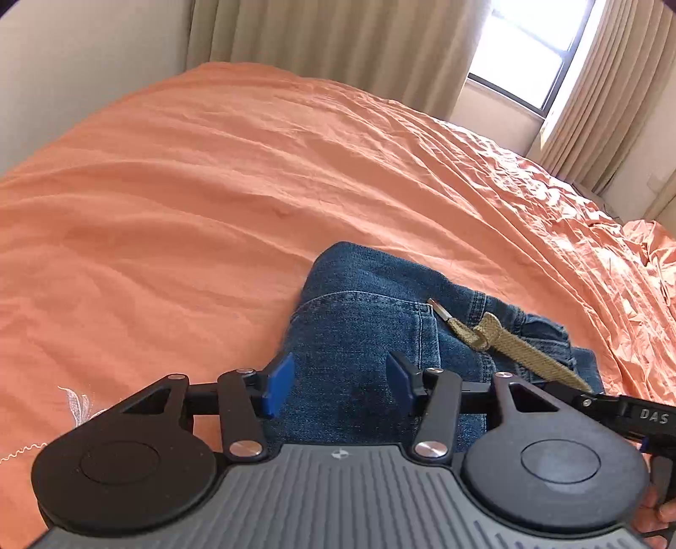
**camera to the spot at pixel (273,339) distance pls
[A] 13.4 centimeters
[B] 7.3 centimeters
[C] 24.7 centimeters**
[C] 24.7 centimeters

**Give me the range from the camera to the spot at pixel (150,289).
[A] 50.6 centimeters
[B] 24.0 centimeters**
[B] 24.0 centimeters

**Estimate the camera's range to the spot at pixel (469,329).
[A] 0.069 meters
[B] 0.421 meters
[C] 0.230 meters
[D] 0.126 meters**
[C] 0.230 meters

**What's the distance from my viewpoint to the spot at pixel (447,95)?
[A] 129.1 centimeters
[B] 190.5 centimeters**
[A] 129.1 centimeters

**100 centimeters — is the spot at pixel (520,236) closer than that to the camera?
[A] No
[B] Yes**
[B] Yes

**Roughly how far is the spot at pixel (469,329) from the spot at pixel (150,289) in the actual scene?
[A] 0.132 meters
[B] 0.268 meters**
[B] 0.268 meters

